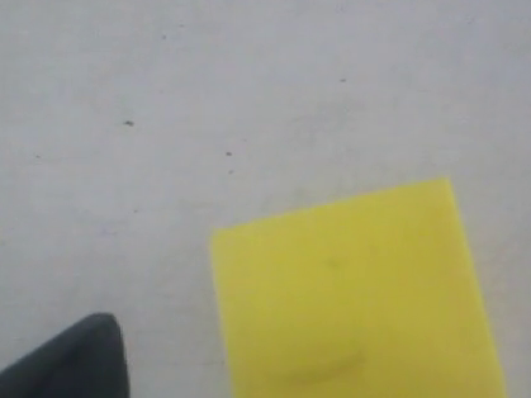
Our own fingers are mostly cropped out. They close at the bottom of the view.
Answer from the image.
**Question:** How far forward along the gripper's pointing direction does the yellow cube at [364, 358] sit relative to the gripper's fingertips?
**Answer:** The yellow cube at [364, 358]: 20 millimetres.

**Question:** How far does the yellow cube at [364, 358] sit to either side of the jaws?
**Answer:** Something like 9 millimetres right.

